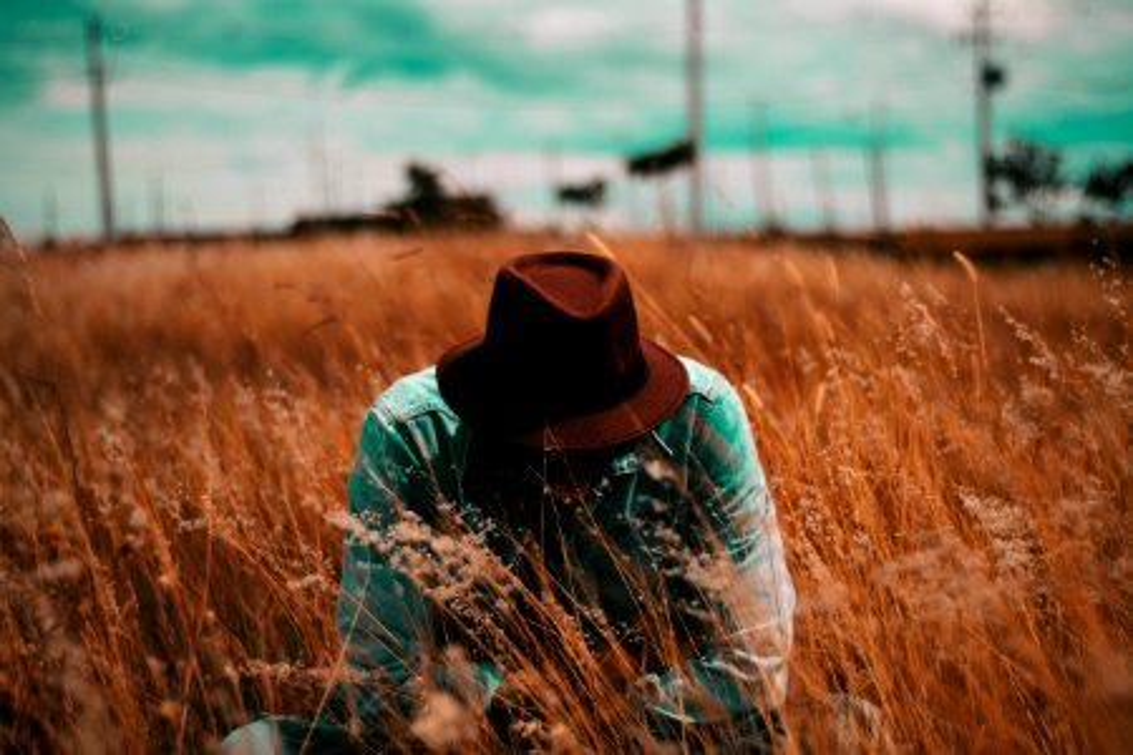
Can you measure the hat brim at (557, 431) to the hat crown at (565, 328)?
Answer: 11.9 cm
What's the depth of the spot at (731, 434) in this frame?
Answer: 118.9 cm
From where this photo was taken, how far away is the spot at (1106, 429)?
Answer: 130.4 cm
